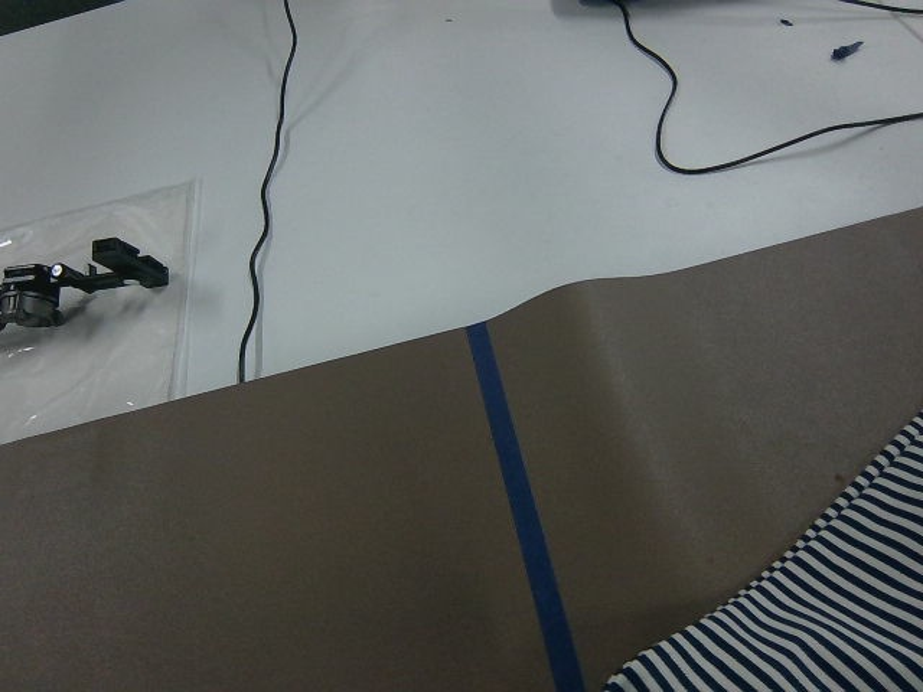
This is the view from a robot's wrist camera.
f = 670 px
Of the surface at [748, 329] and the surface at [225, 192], the surface at [225, 192] is lower.
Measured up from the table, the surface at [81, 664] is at 0.102 meters.
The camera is 0.369 meters above the table.
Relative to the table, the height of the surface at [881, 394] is 0.105 meters.
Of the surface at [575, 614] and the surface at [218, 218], the surface at [575, 614] is higher.
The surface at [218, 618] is 0.102 meters above the table.
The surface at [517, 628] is 0.104 meters above the table.
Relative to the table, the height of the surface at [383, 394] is 0.104 meters.
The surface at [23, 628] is 0.101 meters above the table.
